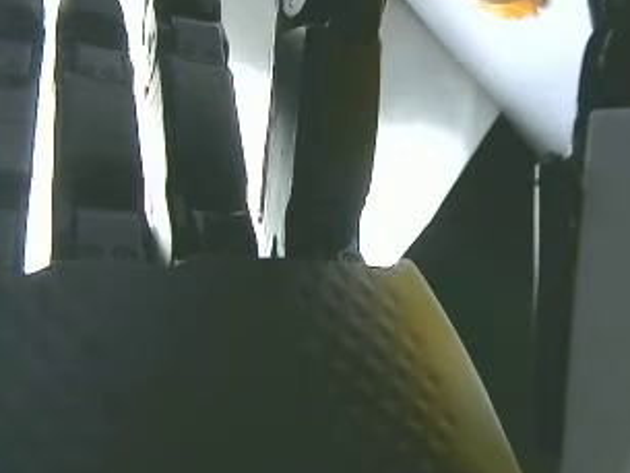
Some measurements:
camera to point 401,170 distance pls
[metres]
approx. 0.577 metres
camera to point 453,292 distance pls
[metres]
approx. 0.716 metres
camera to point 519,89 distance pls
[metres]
approx. 0.484 metres
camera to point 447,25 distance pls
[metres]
approx. 0.458 metres
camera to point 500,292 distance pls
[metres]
approx. 0.725 metres
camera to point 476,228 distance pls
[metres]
approx. 0.705 metres
